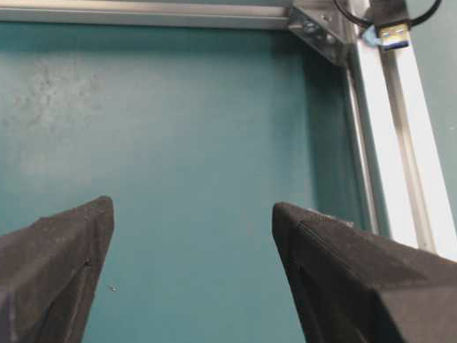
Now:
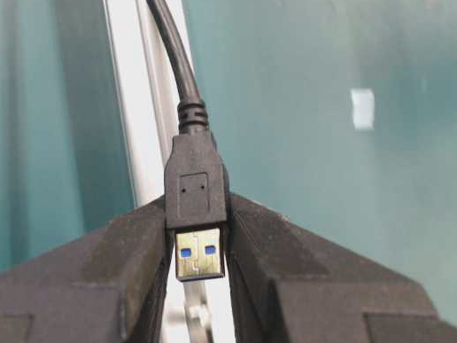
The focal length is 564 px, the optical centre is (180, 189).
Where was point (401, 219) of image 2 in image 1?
out of view
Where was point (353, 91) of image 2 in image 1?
out of view
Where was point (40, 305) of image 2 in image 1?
on the gripper
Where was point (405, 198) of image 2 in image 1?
out of view
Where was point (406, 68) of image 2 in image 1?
out of view
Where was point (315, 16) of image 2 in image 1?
out of view
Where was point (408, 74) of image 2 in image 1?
out of view
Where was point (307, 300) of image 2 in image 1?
on the gripper
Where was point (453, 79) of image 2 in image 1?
out of view
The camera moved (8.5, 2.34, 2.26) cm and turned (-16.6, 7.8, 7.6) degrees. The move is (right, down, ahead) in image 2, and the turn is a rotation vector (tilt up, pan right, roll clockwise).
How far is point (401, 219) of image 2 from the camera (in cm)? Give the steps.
Same point in image 1: out of view, so can't triangulate
Depth by eye ≈ 25.2 cm
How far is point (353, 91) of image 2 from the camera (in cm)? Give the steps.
Same point in image 1: out of view, so can't triangulate
Depth by eye ≈ 26.1 cm
